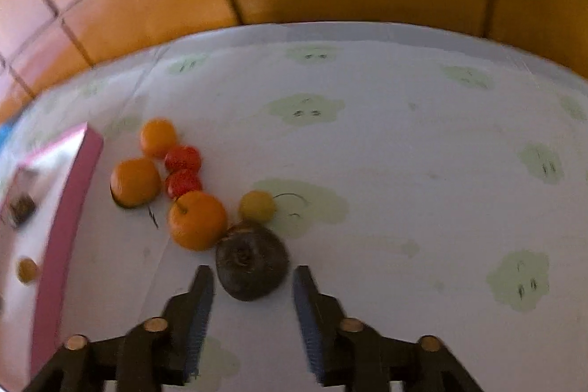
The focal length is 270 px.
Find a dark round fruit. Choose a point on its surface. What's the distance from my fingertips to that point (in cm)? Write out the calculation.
Where the fingertips would meet: pixel (255, 275), depth ≈ 12.9 cm
Dark round fruit: pixel (252, 261), depth ≈ 14.9 cm
Ahead = object depth - fingertip depth = 14.9 - 12.9 = 2.0 cm
Right of the fingertips ≈ -0.1 cm
Down from the fingertips ≈ -0.3 cm
Distance = sqrt(ahead^2 + right^2 + down^2) = sqrt(2.0^2 + (-0.1)^2 + (-0.3)^2) = 2.0 cm
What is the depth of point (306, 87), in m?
0.250
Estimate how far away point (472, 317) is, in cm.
11.8
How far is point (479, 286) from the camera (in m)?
0.125
